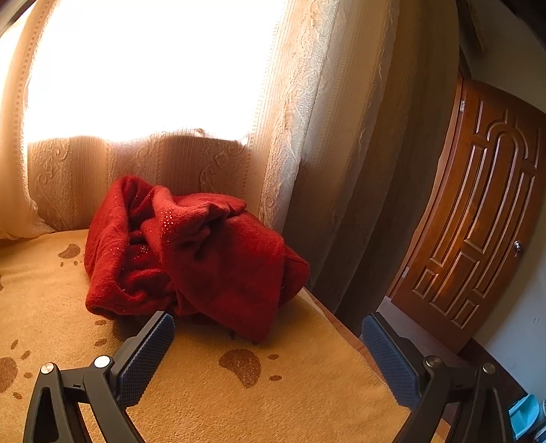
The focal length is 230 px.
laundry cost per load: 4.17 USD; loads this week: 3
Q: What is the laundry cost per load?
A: 4.17 USD
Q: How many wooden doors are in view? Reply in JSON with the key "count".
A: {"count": 1}
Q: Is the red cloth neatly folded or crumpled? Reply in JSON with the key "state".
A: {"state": "crumpled"}
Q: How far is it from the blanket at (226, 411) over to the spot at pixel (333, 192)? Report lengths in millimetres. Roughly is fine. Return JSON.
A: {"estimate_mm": 468}
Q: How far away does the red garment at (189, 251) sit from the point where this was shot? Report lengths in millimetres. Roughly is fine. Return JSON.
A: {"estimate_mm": 175}
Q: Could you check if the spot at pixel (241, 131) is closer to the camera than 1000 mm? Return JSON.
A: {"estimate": true}
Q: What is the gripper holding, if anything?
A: nothing
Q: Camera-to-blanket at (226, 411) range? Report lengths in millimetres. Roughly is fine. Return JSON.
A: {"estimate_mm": 129}
